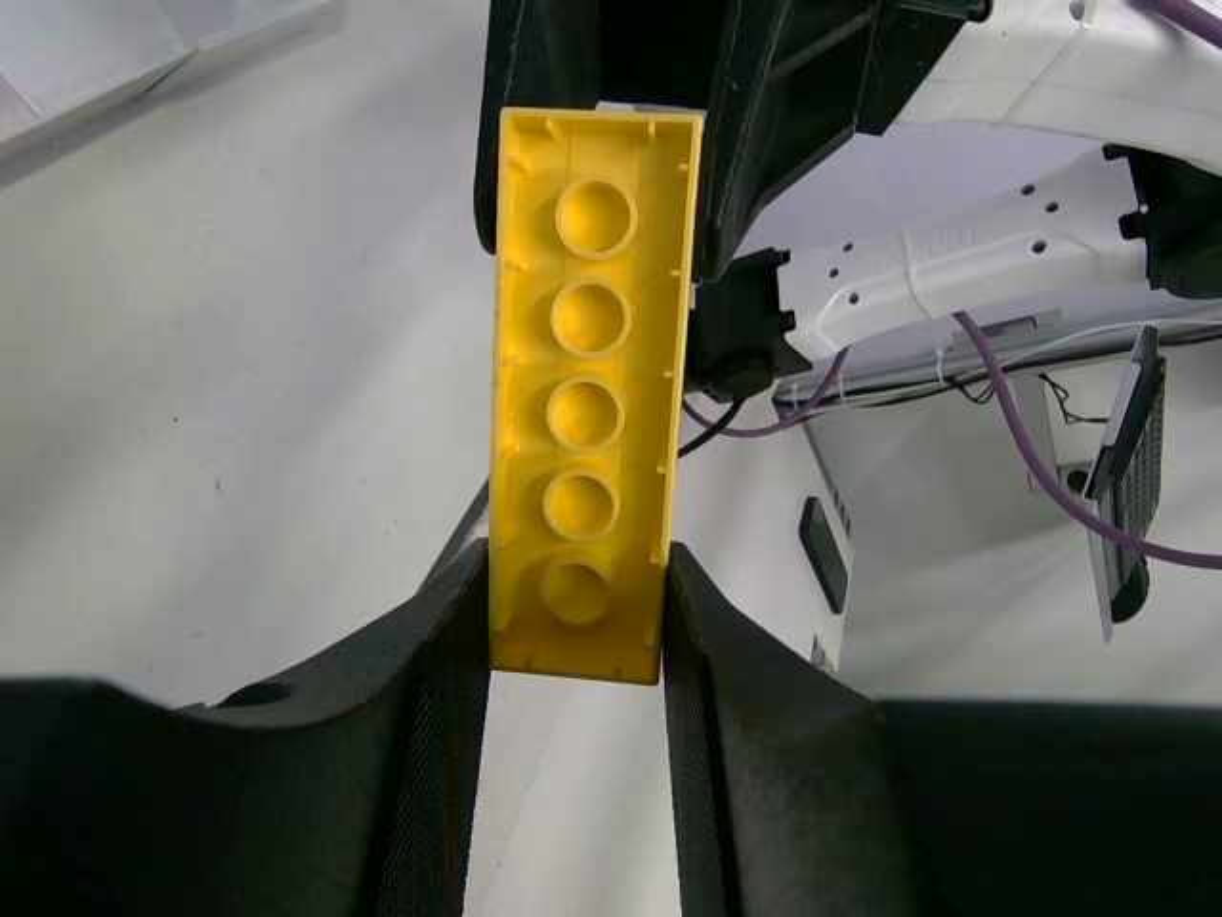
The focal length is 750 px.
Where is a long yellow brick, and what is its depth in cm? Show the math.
Pixel: (589, 344)
Opposite edges: (564, 676), (602, 111)
Size in pixels = sqrt((602 - 564)**2 + (676 - 111)**2) = 566 px
True size ~ 9.4 cm
Distance = focal length * true size / size in pixels = 750 * 9.4 / 566 = 12.5 cm
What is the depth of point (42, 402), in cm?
25.1
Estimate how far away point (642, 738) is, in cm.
55.9
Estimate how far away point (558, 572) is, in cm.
13.1
